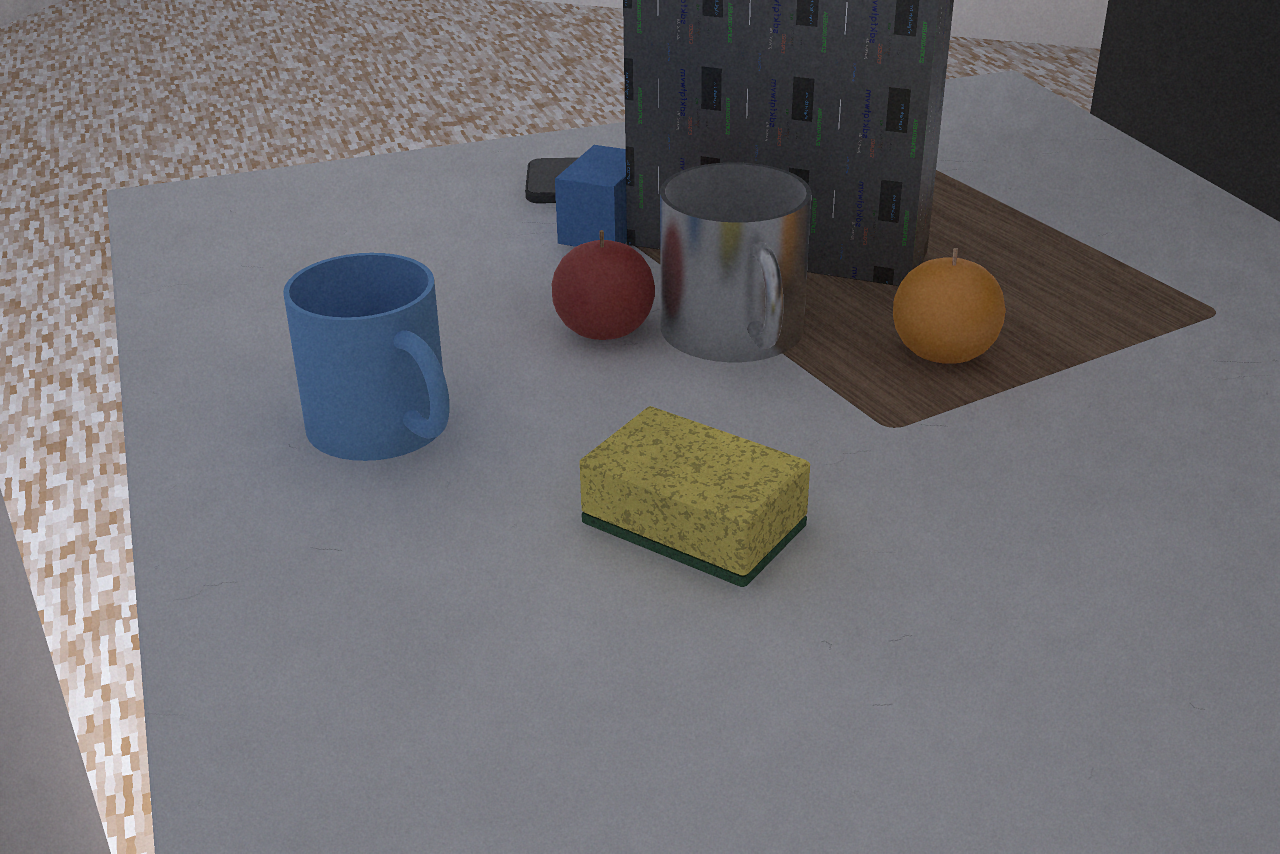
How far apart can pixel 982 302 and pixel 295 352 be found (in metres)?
0.38

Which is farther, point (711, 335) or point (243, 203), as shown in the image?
point (243, 203)

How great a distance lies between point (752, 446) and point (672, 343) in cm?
17.9

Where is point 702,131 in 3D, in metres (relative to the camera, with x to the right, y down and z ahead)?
(0.041, -0.192, 0.934)

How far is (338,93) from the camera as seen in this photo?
148.84 inches

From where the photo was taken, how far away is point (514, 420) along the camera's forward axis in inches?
31.80

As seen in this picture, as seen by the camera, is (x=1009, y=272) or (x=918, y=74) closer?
(x=918, y=74)

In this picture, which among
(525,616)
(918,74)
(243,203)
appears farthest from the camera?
(243,203)

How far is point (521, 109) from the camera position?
3664 millimetres

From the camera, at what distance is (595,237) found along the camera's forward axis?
987 mm

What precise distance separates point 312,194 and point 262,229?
2.62 inches

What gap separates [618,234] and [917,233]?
203 mm

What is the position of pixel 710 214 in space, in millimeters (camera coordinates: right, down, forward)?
(44, -133, 899)

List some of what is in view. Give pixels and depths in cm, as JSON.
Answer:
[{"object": "sponge", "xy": [695, 494], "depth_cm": 67.7}, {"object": "mug", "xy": [734, 260], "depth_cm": 82.3}]

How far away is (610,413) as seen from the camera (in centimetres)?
81.3

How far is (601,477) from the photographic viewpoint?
2.295ft

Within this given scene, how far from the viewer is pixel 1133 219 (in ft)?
3.37

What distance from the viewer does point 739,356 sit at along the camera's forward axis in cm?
85.7
